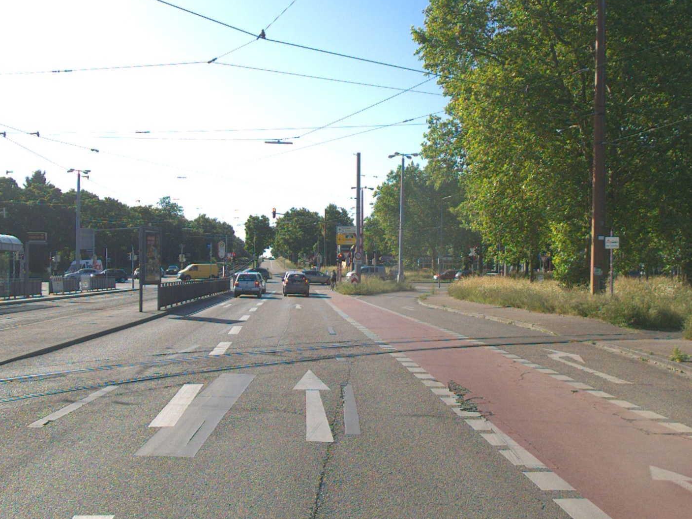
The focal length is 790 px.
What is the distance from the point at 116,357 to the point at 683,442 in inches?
363

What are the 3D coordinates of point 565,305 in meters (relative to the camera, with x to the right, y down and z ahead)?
(7.36, 1.47, 27.01)

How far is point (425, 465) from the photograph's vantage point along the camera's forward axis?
6386mm

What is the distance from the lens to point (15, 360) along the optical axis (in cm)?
1267

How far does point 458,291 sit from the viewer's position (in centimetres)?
4453

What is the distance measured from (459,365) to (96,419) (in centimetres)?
665

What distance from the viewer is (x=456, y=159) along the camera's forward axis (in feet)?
121

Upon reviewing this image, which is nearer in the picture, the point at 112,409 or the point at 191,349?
the point at 112,409

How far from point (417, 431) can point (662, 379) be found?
5679 mm

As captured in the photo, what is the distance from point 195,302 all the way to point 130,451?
97.3 feet

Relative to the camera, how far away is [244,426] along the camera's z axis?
764cm

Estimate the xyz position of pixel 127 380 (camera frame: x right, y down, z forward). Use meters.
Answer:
(-2.97, 1.56, 10.63)

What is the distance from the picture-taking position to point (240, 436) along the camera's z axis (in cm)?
726

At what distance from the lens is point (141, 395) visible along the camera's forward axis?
9415 mm

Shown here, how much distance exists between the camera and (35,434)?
7230mm

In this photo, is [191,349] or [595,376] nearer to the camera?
[595,376]

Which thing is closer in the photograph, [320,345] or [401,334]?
[320,345]

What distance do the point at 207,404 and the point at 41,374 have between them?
3.54m

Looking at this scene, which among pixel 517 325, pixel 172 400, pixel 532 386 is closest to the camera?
pixel 172 400

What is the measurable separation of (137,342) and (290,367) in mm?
5575

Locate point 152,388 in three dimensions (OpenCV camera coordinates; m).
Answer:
(-2.46, 1.56, 9.95)

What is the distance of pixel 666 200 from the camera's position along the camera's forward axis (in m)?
30.6

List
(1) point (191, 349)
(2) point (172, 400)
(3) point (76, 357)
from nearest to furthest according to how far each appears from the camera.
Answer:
(2) point (172, 400) < (3) point (76, 357) < (1) point (191, 349)
